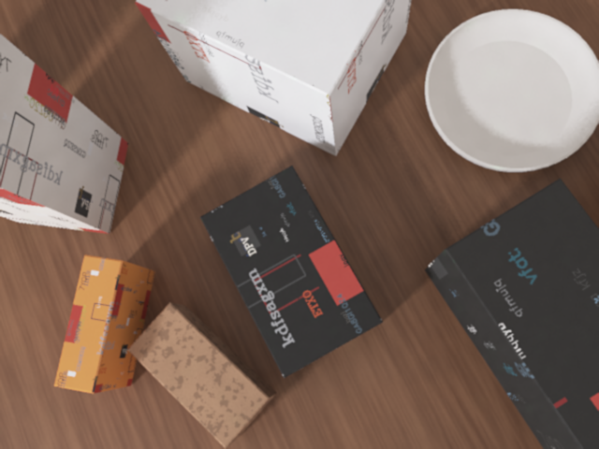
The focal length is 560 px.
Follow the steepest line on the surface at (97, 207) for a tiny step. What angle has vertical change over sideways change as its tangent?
90°
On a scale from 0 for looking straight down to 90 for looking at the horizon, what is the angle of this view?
13°
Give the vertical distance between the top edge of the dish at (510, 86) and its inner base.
1.4 cm
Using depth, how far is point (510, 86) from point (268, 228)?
17.9 cm
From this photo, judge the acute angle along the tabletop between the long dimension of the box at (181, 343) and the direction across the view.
42°
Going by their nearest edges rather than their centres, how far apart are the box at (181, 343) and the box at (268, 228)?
1.4 cm
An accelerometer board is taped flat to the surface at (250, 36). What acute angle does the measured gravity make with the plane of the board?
90°
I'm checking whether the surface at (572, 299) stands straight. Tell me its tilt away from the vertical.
90°
